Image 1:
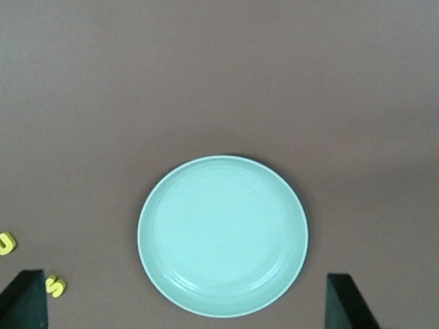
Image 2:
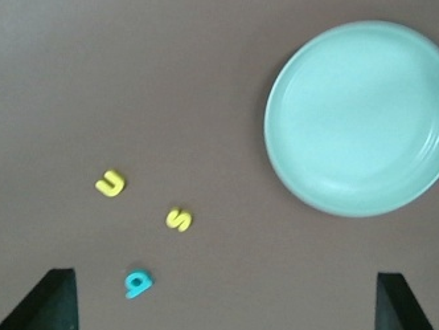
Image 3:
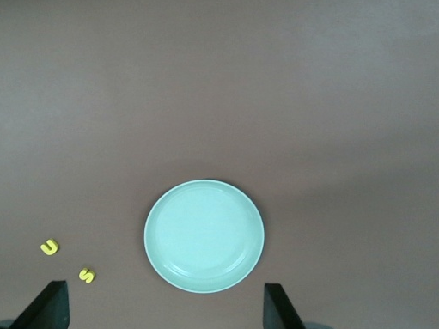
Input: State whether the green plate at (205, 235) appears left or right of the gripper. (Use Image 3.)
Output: Right.
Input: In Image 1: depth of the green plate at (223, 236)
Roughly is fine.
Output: 23 in.
